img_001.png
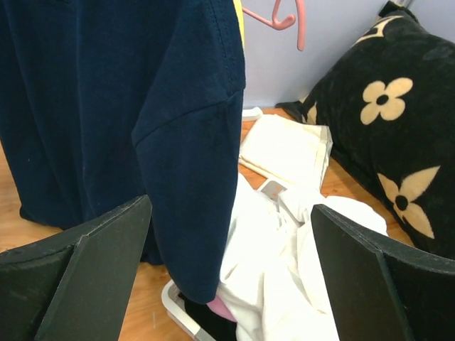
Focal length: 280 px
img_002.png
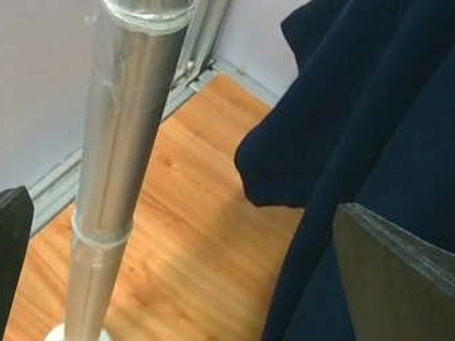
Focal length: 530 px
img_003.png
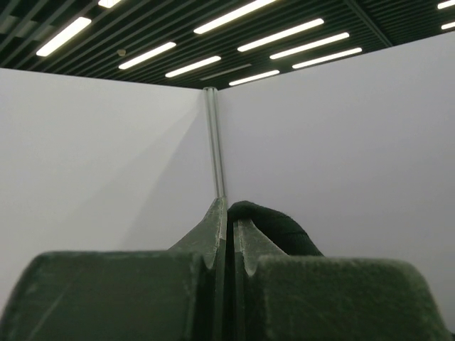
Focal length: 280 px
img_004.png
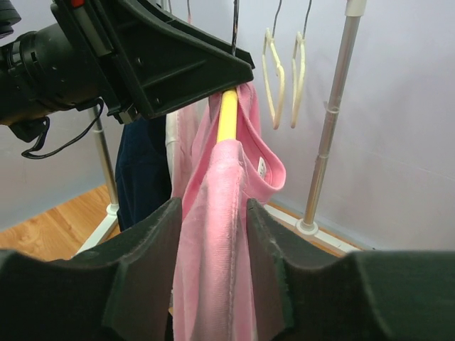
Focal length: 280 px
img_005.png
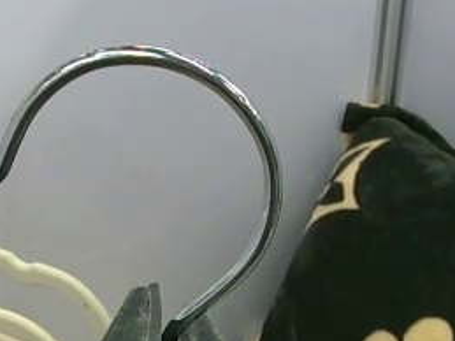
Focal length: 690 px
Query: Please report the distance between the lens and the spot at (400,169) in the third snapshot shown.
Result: 63.7 cm
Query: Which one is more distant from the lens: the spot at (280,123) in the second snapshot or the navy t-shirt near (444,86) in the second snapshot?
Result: the spot at (280,123) in the second snapshot
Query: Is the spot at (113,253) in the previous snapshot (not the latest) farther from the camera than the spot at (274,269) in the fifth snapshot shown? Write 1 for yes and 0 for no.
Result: 0
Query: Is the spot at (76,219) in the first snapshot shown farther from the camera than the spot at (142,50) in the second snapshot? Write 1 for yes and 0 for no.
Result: 1
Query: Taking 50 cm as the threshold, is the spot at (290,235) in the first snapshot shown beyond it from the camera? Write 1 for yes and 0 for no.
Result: 0
